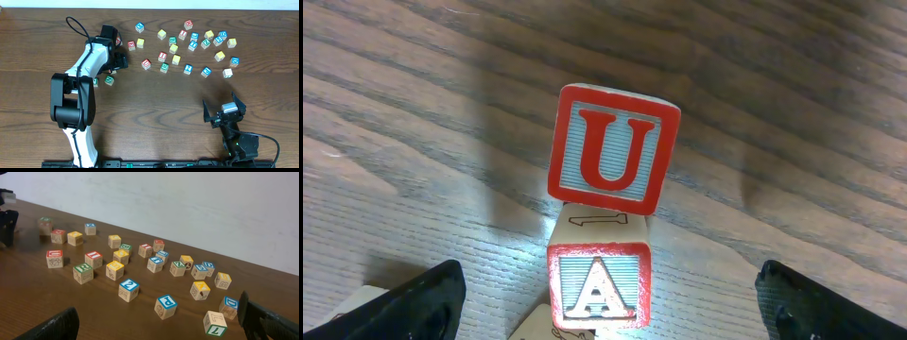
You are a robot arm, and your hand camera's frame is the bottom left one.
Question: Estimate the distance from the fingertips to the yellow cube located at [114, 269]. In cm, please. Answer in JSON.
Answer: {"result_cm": 27.4}

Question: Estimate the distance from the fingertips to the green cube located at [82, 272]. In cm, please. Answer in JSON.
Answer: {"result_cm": 27.3}

